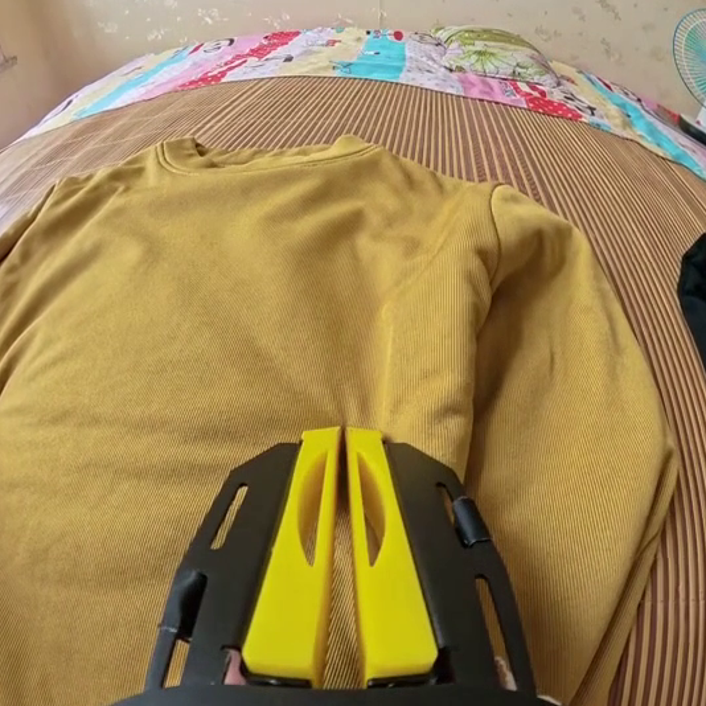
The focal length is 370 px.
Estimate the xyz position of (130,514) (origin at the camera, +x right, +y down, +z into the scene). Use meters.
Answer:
(-0.115, 0.078, 0.155)

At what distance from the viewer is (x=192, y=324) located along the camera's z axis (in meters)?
0.236

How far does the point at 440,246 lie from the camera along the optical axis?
262 millimetres

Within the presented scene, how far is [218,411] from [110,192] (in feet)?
1.128

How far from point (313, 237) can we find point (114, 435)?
0.209 metres

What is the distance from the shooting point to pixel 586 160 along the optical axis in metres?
0.511

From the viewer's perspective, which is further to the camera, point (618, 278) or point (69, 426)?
point (618, 278)

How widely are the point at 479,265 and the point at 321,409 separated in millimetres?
137

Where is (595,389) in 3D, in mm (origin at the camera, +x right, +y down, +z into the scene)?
(152, 15, 205)

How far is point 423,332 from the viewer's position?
21.8 cm

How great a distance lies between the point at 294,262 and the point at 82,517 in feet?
0.728

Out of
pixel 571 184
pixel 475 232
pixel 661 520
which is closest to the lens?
pixel 661 520

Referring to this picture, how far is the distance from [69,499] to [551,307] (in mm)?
336

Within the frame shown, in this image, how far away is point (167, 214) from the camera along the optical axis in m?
0.326

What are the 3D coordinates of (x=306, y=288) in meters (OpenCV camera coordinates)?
(-0.033, -0.046, 0.261)

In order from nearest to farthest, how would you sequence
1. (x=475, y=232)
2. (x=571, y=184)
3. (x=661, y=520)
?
(x=661, y=520)
(x=475, y=232)
(x=571, y=184)

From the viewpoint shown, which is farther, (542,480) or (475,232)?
(475,232)

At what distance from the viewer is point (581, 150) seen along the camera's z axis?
0.540m

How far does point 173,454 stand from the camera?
0.178 meters

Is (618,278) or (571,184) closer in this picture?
(618,278)

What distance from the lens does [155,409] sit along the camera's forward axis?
19.5 cm

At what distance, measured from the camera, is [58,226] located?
1.069ft

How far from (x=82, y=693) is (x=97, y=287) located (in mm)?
288
